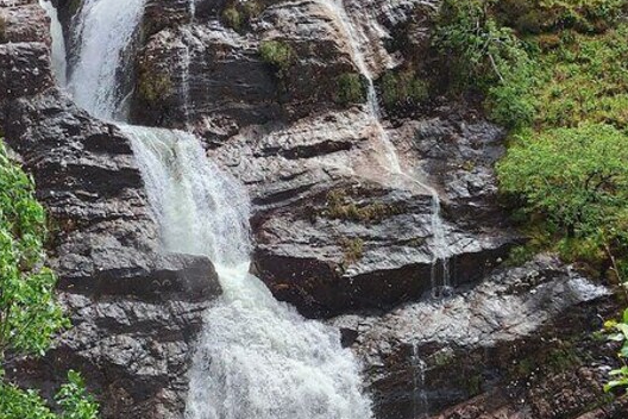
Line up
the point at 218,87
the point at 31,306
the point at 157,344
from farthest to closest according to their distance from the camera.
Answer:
1. the point at 218,87
2. the point at 157,344
3. the point at 31,306

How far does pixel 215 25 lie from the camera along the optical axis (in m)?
27.0

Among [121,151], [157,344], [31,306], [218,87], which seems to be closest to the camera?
[31,306]

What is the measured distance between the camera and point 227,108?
25.2m

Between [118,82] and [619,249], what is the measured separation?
730 inches

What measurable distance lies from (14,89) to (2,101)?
57 centimetres

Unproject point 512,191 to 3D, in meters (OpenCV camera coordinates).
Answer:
(6.13, -0.57, 21.51)

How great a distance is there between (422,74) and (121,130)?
1185 centimetres

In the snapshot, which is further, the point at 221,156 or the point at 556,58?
the point at 556,58

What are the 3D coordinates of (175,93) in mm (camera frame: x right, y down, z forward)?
(-5082, -4239, 24944)

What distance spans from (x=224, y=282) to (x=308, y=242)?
292cm

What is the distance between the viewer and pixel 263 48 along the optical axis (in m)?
26.0

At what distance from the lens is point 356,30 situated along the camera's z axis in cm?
2791

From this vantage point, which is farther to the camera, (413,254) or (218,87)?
(218,87)

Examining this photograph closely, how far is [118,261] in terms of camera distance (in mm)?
19114

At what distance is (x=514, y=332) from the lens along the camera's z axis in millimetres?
18997

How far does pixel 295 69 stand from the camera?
25936 millimetres

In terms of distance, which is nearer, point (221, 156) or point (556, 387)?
point (556, 387)

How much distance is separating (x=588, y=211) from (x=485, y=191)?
10.5 ft

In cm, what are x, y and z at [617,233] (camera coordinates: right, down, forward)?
(878, 71, 2014)

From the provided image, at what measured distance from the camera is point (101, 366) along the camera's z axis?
17.4 meters

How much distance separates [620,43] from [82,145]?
22125 millimetres

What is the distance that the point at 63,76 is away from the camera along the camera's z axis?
28.8m
